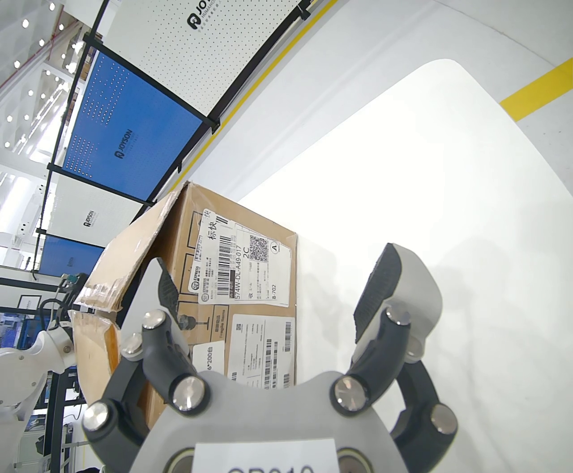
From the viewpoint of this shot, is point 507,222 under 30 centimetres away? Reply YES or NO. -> YES
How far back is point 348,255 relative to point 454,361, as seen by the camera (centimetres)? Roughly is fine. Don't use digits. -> nine centimetres
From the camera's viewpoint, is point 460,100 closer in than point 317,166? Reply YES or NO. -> YES
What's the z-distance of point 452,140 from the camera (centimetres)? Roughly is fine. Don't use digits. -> twenty-one centimetres
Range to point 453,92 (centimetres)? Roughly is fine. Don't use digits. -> twenty-two centimetres
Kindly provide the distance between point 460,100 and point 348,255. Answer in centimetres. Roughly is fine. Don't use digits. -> twenty-one centimetres
